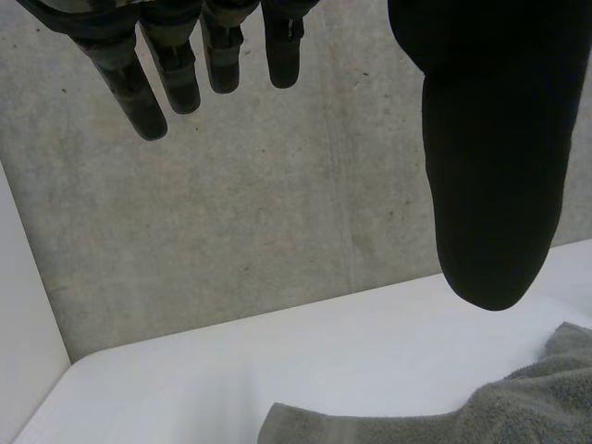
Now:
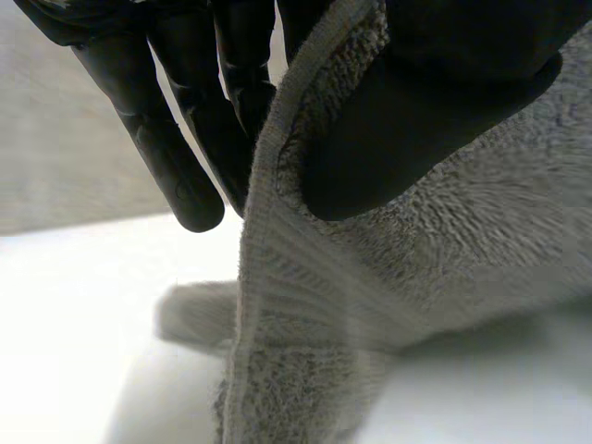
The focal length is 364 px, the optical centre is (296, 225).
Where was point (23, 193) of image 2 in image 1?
[124, 311]
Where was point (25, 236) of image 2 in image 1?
[126, 347]
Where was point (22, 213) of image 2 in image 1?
[123, 327]
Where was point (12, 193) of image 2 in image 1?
[115, 312]
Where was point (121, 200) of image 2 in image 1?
[204, 309]
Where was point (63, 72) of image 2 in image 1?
[156, 210]
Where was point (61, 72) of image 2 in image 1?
[155, 210]
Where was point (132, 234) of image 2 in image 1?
[218, 344]
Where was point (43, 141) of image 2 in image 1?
[140, 267]
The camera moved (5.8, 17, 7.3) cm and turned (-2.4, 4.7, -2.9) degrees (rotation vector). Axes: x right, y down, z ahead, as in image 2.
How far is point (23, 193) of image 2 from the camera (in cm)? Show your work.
In image 1: (124, 311)
Lens distortion: small
Corrected for the turn = (124, 311) rotated by (2.4, -4.7, 2.9) degrees = (84, 289)
Disparity in y = 289 - 193 = 96 px
Pixels from centre = 289 - 225 = 64 px
Depth = (focal length × move down - pixels from centre × move ahead) / disparity = (364 × 17 - 64 × 7.3) / 96 = (6188 - 467.2) / 96 = 5720.8 / 96 = 59.6 cm
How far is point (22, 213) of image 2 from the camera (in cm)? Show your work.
In image 1: (123, 327)
Lens distortion: small
Corrected for the turn = (123, 327) rotated by (2.4, -4.7, 2.9) degrees = (82, 305)
Disparity in y = 305 - 213 = 92 px
Pixels from centre = 305 - 225 = 80 px
Depth = (focal length × move down - pixels from centre × move ahead) / disparity = (364 × 17 - 80 × 7.3) / 92 = (6188 - 584) / 92 = 5604 / 92 = 60.9 cm
